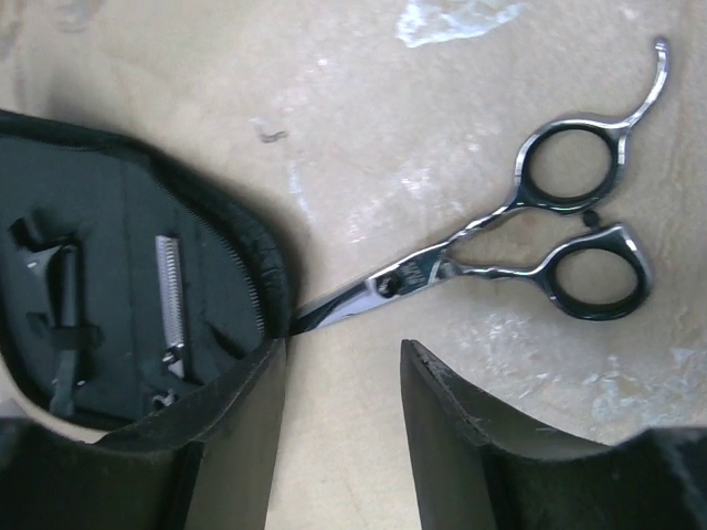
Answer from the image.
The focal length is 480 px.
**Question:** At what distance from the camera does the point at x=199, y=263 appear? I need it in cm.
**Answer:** I'd estimate 21.6 centimeters.

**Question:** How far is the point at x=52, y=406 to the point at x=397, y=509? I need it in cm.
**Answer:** Around 22.0 centimeters.

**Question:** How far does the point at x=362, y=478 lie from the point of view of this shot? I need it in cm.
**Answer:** 22.8 centimeters from the camera.

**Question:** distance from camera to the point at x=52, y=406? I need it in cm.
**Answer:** 29.2 centimeters.

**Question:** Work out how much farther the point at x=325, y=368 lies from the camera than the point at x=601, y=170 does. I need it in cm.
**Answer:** I'd say 8.8 centimeters.

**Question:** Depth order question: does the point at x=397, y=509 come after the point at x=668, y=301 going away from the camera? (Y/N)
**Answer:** Y

